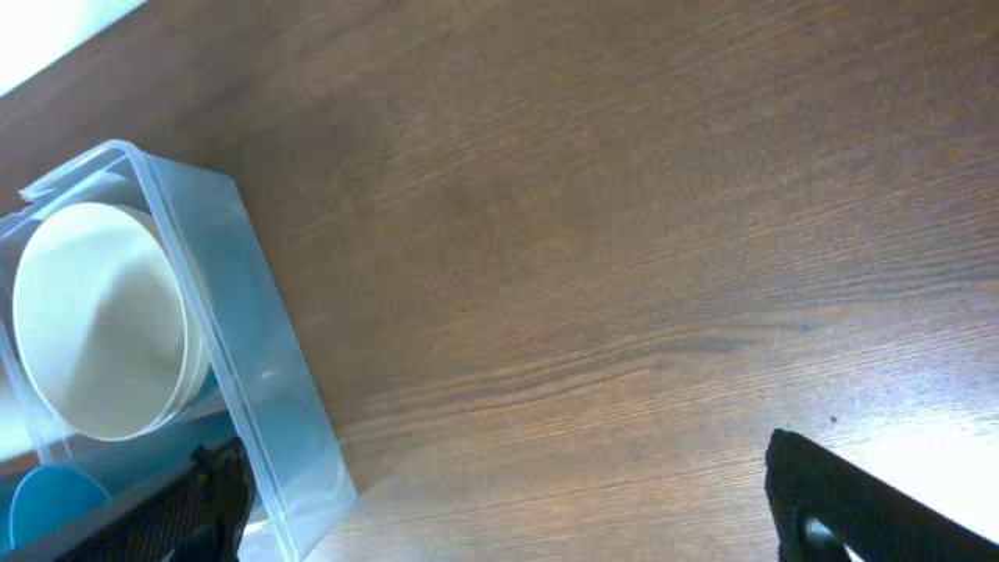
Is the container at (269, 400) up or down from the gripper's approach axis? Go down.
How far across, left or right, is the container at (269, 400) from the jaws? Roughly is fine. Best guess: 16 cm left.
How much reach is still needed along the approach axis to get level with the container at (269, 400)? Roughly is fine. Estimated 21 cm.
